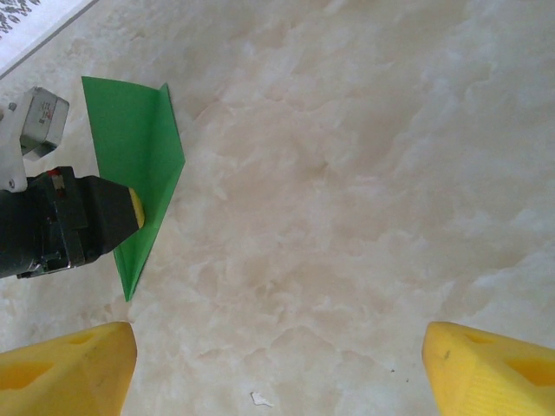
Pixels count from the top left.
What's the camera's distance to the spot at pixel (x=444, y=69)? (in m) Roughly is fine. Format: JSON
Answer: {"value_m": 0.20}
Checking: how far is the spot at pixel (x=483, y=26) from my camera right now? (in m) Roughly is fine. Format: JSON
Answer: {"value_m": 0.20}
Estimate depth: the spot at pixel (x=233, y=219). (in m) Roughly is fine. Format: JSON
Answer: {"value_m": 0.26}
As seen in the photo, which lies farther from the camera: the spot at pixel (x=360, y=265) or the spot at pixel (x=241, y=212)? Format: JSON
Answer: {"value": "spot at pixel (x=241, y=212)"}
